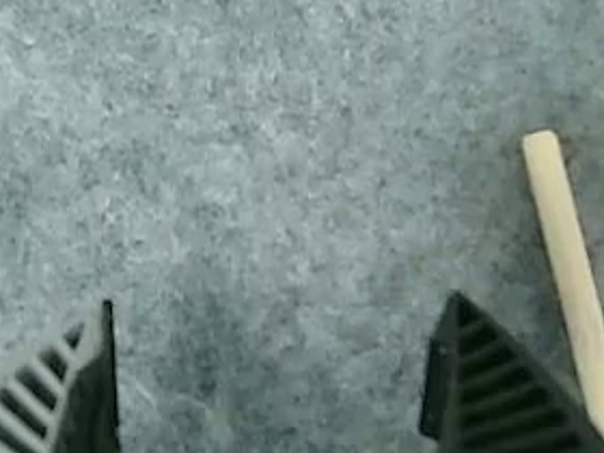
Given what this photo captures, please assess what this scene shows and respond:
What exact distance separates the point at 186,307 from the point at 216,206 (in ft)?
0.056

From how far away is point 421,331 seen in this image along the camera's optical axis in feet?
0.538

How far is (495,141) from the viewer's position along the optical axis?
0.553 ft

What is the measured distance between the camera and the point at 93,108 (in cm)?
15.5

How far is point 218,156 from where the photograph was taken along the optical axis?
0.521 ft

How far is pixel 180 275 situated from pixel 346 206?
0.030 metres

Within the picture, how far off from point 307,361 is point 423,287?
0.023 meters

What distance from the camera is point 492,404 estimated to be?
110mm

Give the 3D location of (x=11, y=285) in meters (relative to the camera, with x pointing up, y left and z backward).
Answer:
(-0.009, 0.046, -0.151)

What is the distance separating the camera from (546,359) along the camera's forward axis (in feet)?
0.554

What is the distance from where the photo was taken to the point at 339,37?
16.4 cm

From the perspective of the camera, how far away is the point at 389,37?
166 mm

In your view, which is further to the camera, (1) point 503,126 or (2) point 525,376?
(1) point 503,126

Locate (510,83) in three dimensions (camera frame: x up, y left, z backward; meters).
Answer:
(0.024, -0.035, -0.170)

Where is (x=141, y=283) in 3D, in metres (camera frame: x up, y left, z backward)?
(-0.009, 0.026, -0.155)

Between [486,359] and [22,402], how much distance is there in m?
0.054

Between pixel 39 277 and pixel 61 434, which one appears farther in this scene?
pixel 39 277

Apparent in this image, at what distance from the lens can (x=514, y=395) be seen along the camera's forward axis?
0.366ft

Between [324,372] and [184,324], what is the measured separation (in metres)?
0.024

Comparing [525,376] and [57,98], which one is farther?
[57,98]
